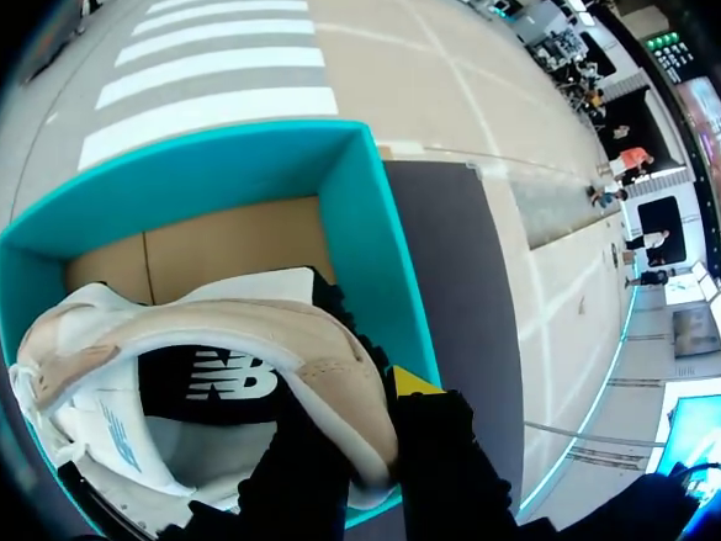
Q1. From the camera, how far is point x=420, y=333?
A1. About 17 cm from the camera.

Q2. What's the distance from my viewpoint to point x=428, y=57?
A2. 166 cm.

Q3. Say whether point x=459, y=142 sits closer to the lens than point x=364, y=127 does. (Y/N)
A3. N

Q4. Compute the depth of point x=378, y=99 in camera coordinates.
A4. The camera is 135 cm from point x=378, y=99.

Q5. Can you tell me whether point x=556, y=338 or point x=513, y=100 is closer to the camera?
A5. It's point x=556, y=338.

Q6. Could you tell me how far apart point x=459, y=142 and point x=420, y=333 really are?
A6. Roughly 181 cm.

